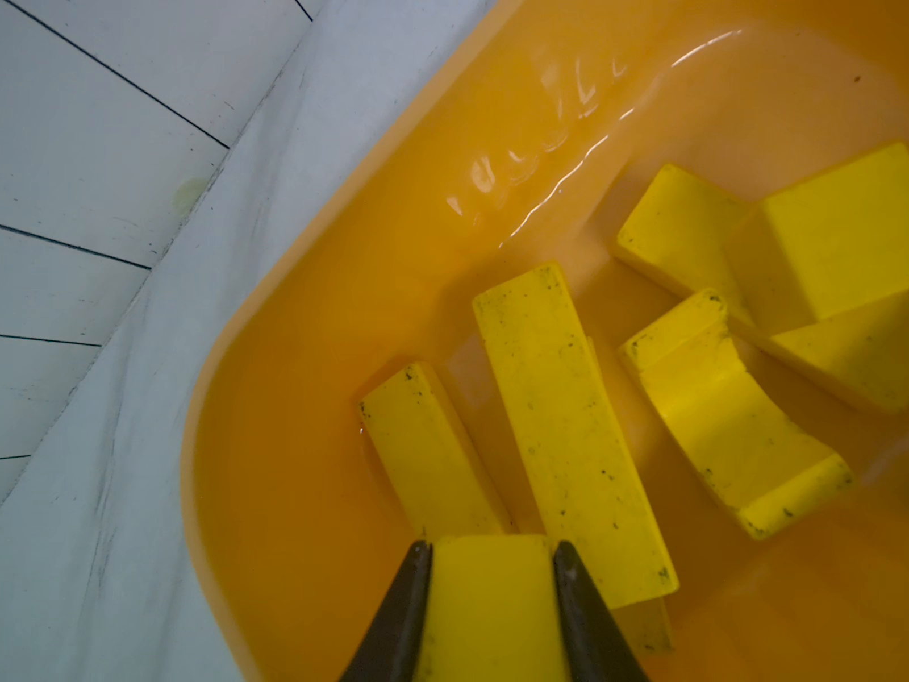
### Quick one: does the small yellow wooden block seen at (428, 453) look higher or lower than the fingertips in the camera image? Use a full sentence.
The small yellow wooden block seen at (428, 453) is higher in the camera image.

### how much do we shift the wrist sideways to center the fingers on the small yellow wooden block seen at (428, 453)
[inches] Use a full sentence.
The lateral offset of the small yellow wooden block seen at (428, 453) from the gripper fingertips is 0.8 in left.

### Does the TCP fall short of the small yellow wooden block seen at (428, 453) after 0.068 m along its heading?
no

